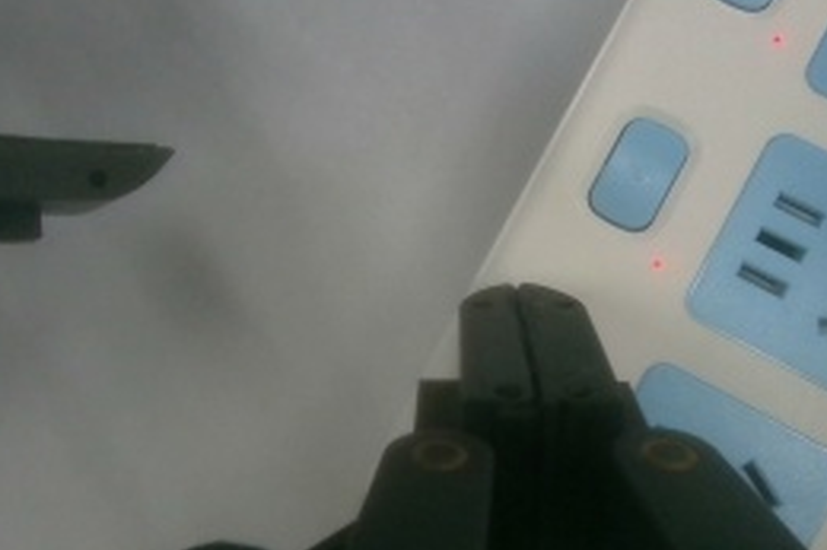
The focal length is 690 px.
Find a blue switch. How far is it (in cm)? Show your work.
Location: (637, 170)
Edges: (611, 223), (665, 126)
Apparent size = sqrt((665 - 611)**2 + (223 - 126)**2) = 111 px
True size ~ 1.8 cm
Depth = focal length * true size / apparent size = 690 * 1.8 / 111 = 11.2 cm
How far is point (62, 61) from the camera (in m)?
0.156
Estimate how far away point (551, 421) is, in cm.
7.1
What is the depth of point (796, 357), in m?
0.108
